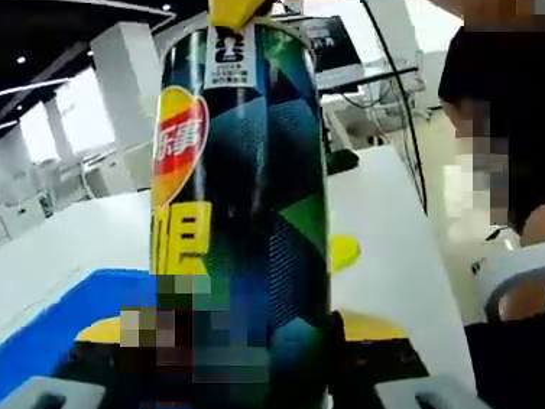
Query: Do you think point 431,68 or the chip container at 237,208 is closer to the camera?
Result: chip container at 237,208
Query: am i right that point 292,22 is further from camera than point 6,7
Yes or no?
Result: no
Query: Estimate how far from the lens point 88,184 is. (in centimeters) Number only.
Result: 263
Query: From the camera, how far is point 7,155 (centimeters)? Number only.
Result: 462
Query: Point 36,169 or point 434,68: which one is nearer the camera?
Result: point 36,169
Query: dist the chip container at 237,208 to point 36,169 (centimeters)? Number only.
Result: 278
